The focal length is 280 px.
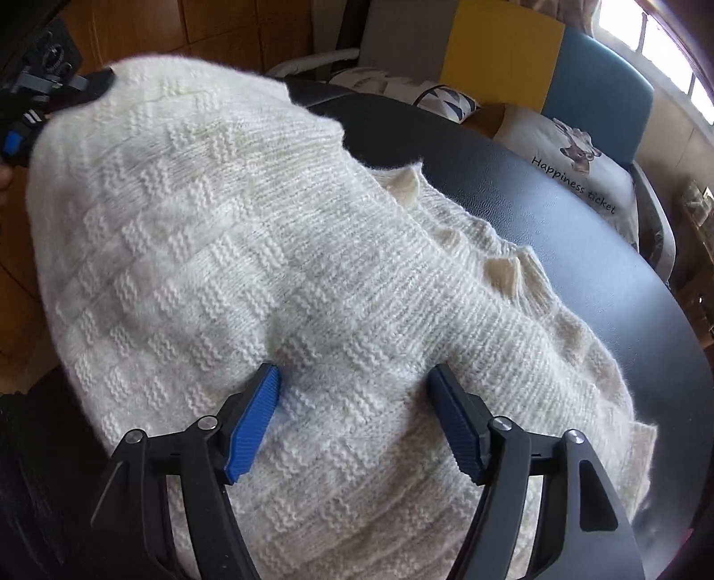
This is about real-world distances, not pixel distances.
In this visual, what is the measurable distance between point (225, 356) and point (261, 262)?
4.8 cm

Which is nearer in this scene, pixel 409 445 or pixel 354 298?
pixel 409 445

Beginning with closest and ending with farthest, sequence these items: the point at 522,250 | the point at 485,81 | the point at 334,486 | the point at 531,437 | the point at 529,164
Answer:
1. the point at 531,437
2. the point at 334,486
3. the point at 522,250
4. the point at 529,164
5. the point at 485,81

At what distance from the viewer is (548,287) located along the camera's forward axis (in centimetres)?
15.4

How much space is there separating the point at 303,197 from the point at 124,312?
0.369 ft

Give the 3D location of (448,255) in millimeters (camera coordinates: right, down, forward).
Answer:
(57, -25, 153)

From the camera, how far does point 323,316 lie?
122 millimetres

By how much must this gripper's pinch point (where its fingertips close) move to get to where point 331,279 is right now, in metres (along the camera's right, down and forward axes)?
(-0.010, -0.046, 0.002)

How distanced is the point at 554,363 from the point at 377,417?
0.346 feet

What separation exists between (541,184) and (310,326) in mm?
320

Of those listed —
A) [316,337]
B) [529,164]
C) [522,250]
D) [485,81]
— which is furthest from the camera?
[485,81]

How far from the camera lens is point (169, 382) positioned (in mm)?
104

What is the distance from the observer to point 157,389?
10.1cm

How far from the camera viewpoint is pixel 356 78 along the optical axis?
0.673 metres

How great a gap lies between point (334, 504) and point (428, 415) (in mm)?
52

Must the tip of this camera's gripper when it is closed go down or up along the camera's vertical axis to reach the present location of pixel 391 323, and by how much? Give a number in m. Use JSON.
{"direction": "up", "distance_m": 0.025}

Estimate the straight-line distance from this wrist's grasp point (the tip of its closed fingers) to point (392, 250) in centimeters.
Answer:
6.7

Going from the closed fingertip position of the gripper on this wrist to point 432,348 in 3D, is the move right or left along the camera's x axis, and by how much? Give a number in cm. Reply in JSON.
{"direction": "right", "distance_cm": 3.5}

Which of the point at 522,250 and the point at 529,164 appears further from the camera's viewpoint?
the point at 529,164

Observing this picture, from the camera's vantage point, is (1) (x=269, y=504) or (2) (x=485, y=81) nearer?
(1) (x=269, y=504)

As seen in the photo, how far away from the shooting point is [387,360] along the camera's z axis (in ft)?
0.371

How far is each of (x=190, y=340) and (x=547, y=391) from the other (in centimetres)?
17.4

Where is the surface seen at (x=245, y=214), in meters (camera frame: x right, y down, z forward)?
(-0.053, -0.042, 0.126)

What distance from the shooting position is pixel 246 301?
0.398ft

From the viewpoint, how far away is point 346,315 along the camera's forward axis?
12.2 centimetres

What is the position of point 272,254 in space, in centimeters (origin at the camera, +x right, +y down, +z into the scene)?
(-3.9, -2.1, 13.0)

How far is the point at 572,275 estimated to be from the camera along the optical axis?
18.2 cm
